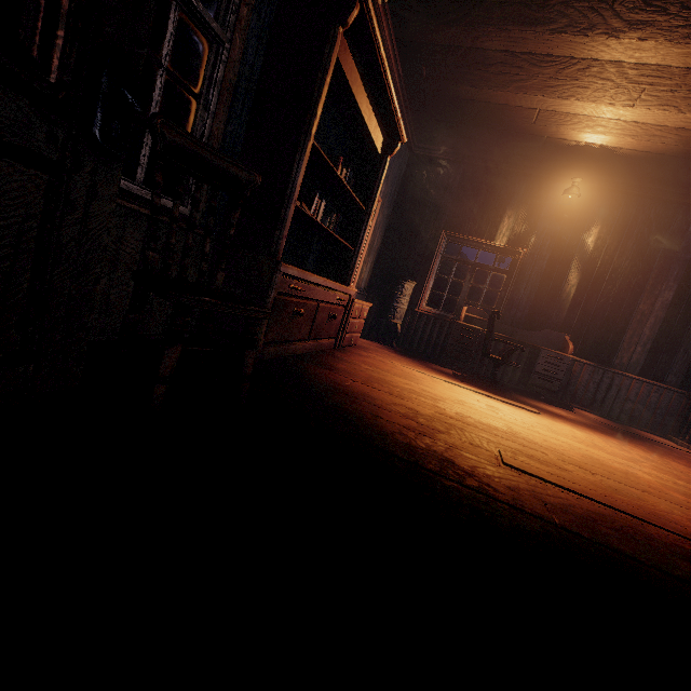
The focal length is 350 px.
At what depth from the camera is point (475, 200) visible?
6648mm

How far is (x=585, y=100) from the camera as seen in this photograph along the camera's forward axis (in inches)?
174

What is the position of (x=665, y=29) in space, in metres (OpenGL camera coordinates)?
(3.01, 2.97, -3.25)

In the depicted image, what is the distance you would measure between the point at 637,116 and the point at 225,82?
5116 millimetres

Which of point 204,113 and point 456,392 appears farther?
point 456,392

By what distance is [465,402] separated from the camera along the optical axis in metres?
3.71

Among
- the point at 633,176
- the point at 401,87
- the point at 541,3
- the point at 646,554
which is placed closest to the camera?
the point at 646,554

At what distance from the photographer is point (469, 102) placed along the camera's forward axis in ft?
16.8

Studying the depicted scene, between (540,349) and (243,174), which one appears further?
(540,349)

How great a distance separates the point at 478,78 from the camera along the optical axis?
15.1ft

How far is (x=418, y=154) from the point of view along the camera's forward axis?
6863 mm

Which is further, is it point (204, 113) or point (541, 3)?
point (541, 3)

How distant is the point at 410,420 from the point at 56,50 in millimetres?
2380

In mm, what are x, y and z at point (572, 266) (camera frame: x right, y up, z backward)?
(4091, 1428, -6219)

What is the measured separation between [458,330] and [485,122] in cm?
336

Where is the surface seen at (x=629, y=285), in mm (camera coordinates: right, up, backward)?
(4921, 1037, -5977)

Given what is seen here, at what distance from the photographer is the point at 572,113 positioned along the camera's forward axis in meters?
4.71

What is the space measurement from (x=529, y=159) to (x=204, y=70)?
5945mm

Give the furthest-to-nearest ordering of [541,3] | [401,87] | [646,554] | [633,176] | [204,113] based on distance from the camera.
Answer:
[633,176] > [401,87] > [541,3] > [204,113] > [646,554]

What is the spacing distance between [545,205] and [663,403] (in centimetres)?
397

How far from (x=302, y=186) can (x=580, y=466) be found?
142 inches

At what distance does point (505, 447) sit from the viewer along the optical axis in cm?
253

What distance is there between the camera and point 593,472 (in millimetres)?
2598
